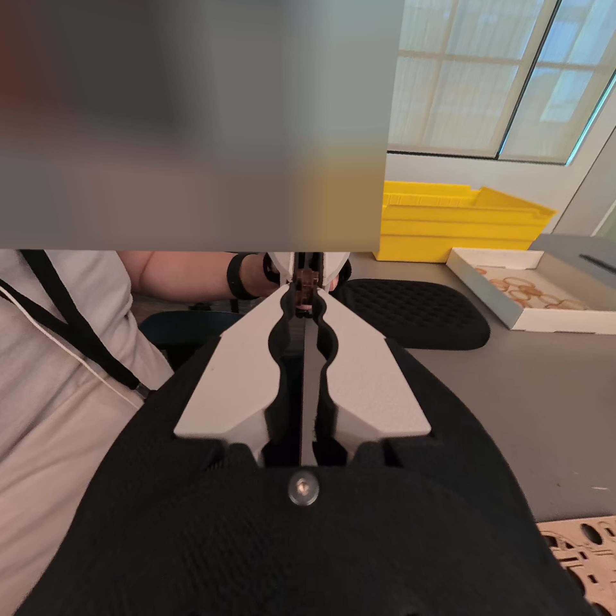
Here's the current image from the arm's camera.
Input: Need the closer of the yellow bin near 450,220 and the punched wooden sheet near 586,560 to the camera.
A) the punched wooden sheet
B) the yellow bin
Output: A) the punched wooden sheet
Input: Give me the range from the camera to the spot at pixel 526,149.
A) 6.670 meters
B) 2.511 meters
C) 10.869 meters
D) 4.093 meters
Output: B) 2.511 meters
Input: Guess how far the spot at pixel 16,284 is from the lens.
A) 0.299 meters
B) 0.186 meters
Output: B) 0.186 meters
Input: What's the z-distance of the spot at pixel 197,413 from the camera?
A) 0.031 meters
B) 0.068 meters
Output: B) 0.068 meters
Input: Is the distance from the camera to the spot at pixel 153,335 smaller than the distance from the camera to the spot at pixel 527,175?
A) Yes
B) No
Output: A) Yes
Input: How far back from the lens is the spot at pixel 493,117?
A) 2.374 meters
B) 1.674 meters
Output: A) 2.374 meters
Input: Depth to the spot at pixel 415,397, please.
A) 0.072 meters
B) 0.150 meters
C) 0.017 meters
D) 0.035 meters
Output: A) 0.072 meters
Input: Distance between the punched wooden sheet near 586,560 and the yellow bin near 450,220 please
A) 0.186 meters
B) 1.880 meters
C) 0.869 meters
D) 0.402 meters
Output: D) 0.402 meters
